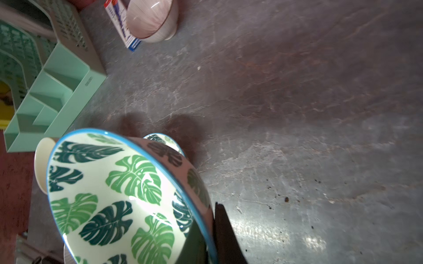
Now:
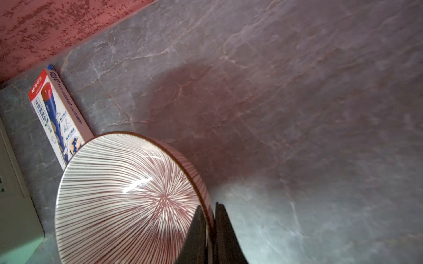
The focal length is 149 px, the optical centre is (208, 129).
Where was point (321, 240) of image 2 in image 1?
[222, 43]
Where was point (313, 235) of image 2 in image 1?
[220, 42]
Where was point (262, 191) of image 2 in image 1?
[205, 30]
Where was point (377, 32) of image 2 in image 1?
out of view
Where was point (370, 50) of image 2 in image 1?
out of view
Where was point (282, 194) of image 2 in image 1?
[212, 30]
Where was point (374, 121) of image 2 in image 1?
out of view
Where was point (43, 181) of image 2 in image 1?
[107, 51]
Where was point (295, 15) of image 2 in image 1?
out of view
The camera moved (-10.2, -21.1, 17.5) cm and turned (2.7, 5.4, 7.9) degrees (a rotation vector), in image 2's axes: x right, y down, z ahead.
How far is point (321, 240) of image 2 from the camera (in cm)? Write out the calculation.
In image 1: (222, 43)
Lens distortion: small, but non-square pixels can throw off triangulation
Depth by eye ≈ 10.7 cm
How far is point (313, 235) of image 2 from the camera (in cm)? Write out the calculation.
In image 1: (220, 42)
Lens distortion: small, but non-square pixels can throw off triangulation
Depth by eye ≈ 10.9 cm
